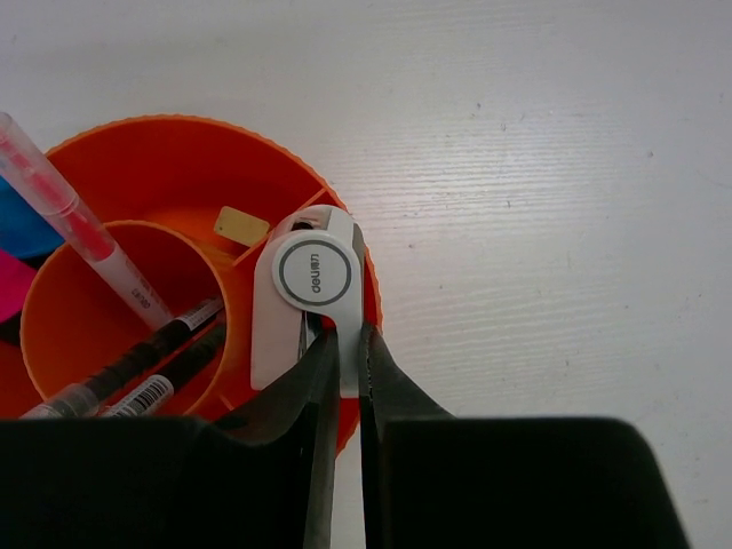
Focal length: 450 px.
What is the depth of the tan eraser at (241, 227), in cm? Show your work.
Actual span ≈ 1.2 cm
Opposite edges: (235, 242), (247, 214)
Span in pixels = √((247 - 235)² + (242 - 214)²) = 30 px
Distance from the camera = focal length × actual span / span in pixels = 450 × 1.2 / 30 = 18.0 cm
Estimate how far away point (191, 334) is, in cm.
14.1
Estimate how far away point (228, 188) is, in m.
0.181
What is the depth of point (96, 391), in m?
0.108
